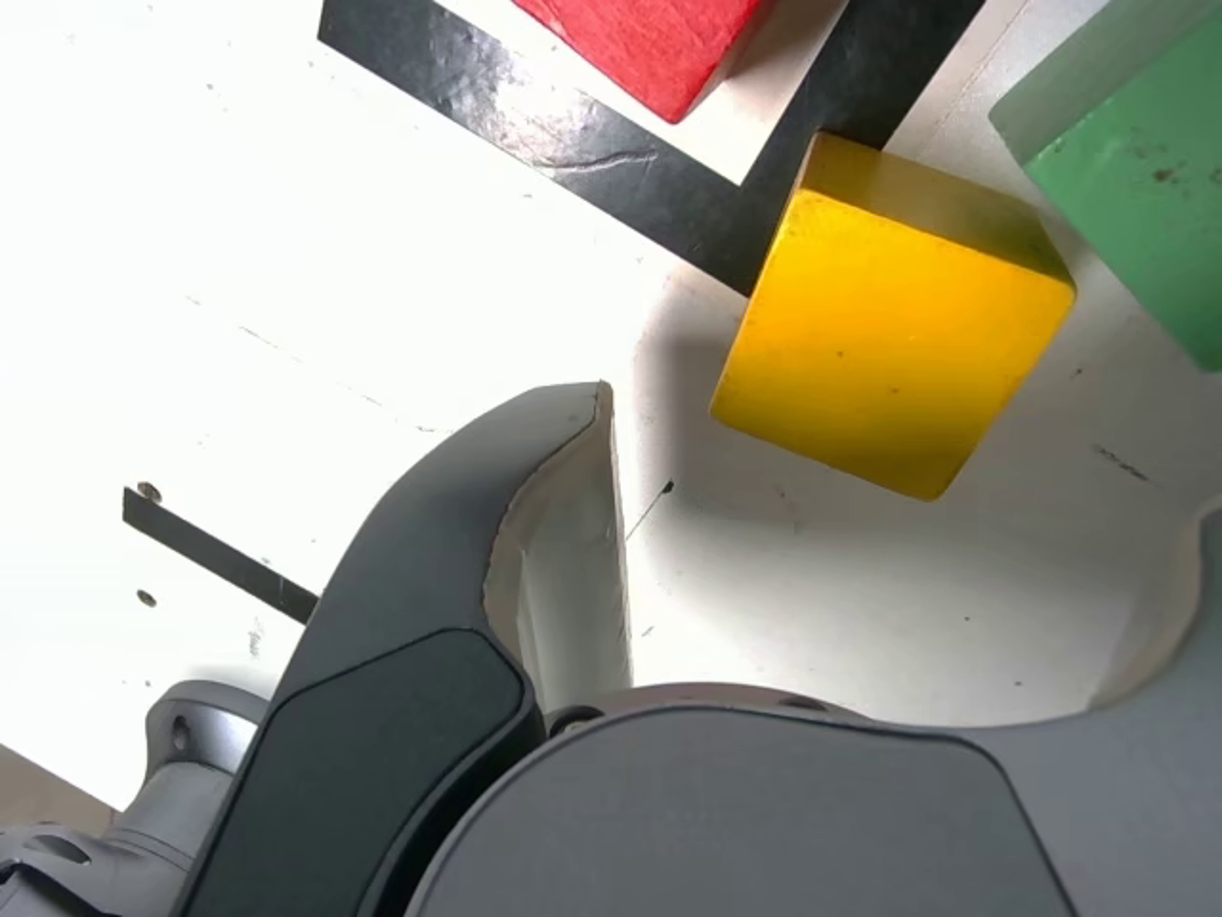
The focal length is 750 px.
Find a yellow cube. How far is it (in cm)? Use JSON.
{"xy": [892, 342], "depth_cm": 10.8}
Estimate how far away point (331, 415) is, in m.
0.207
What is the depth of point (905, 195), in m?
0.111
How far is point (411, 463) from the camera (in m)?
0.207
